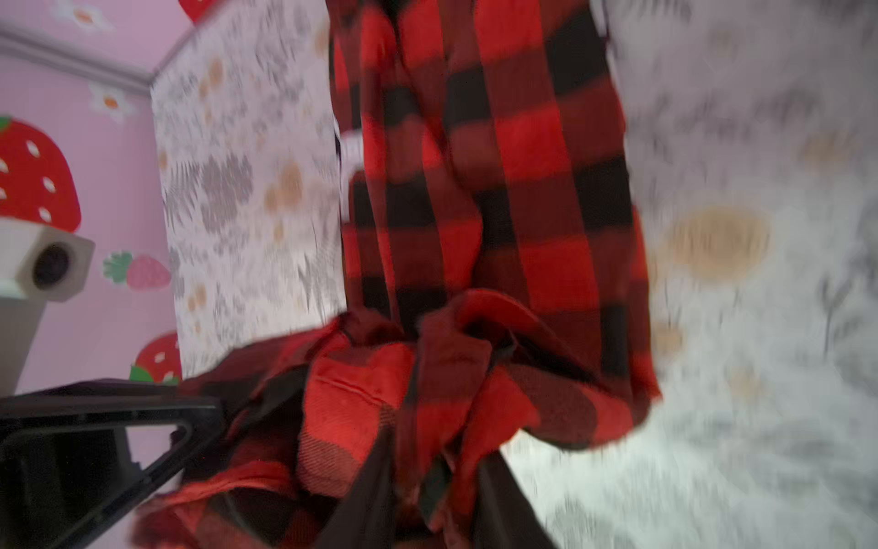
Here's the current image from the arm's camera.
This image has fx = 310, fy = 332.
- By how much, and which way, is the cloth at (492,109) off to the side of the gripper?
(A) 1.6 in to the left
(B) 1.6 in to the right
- B
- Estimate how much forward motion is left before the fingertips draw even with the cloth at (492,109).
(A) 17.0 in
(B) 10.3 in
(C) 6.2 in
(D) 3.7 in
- C
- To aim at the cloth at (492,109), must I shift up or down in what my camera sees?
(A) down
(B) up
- B
